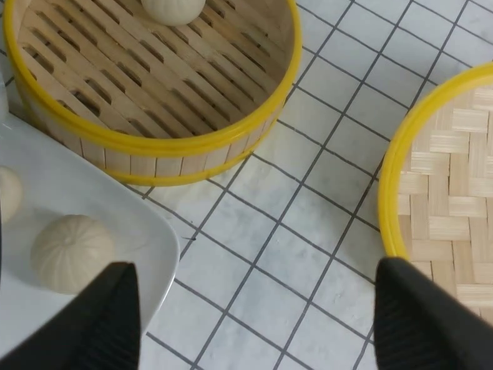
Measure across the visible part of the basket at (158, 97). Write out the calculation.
Physical size: about 20.9 cm
Edge pixels: (9, 52), (299, 52)
Size in the image = 299 - 9 = 290 px
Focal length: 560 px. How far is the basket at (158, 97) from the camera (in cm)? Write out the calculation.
Depth = focal length * physical size / size in the image = 560 * 20.9 / 290 = 40.4 cm
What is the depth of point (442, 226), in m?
0.428
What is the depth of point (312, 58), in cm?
50.6
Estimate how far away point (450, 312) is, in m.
0.092
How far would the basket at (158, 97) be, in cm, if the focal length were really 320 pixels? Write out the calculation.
Depth = focal length * physical size / size in the image = 320 * 20.9 / 290 = 23.1 cm
